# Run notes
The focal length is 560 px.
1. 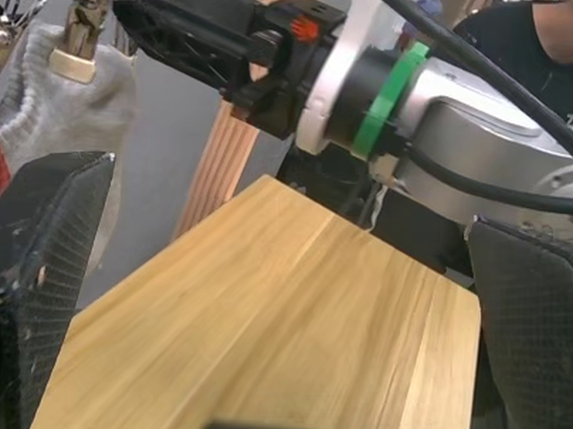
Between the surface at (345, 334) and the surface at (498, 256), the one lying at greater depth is the surface at (345, 334).
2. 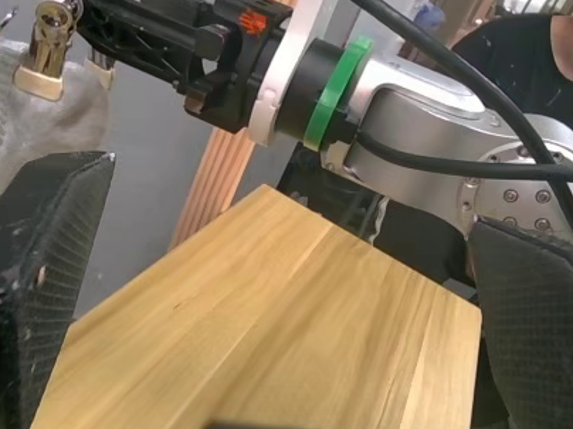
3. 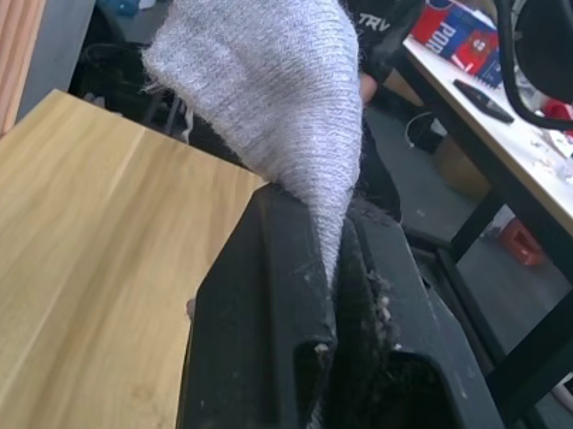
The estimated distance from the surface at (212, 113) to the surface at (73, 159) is four hundred eighty-nine millimetres.
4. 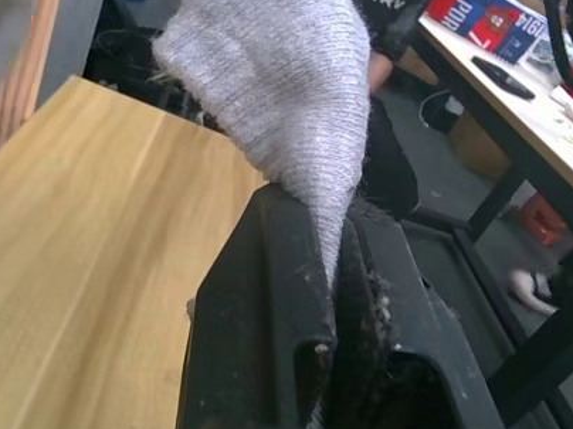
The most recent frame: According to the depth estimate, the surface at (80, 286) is three hundred eighty-five millimetres from the camera.
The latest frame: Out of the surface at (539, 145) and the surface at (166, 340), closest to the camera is the surface at (166, 340).
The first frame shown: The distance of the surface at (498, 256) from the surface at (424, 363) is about four hundred seventy-five millimetres.
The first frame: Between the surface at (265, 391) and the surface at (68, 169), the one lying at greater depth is the surface at (265, 391).
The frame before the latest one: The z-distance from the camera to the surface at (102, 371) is three hundred fifty-five millimetres.
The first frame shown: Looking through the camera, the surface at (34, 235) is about sixty-seven millimetres away.
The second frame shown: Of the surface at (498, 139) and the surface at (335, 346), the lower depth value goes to the surface at (498, 139).
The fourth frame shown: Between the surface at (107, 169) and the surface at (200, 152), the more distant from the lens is the surface at (200, 152).
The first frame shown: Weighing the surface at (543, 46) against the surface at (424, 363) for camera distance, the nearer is the surface at (424, 363).
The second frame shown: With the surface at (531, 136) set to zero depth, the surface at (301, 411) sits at two hundred forty-five millimetres.
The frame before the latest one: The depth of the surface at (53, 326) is three hundred sixty-nine millimetres.
